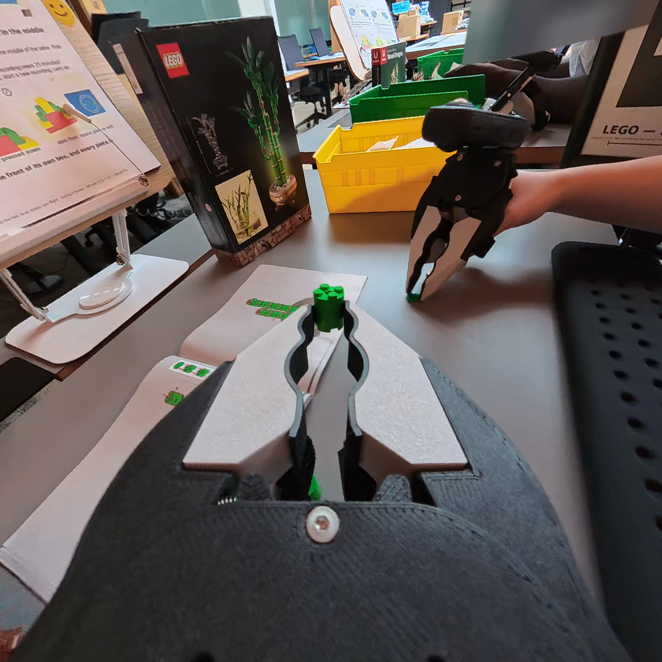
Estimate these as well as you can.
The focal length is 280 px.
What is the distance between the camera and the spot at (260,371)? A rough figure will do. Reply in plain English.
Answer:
9 cm.
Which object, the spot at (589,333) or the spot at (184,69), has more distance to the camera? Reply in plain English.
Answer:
The spot at (184,69) is more distant.
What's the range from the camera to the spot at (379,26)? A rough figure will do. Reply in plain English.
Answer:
Its depth is about 110 cm.
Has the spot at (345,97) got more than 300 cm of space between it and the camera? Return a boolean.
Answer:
false
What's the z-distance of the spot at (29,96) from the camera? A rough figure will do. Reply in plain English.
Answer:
That's 28 cm.
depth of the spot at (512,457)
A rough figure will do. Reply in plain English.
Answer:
It's roughly 6 cm from the lens.
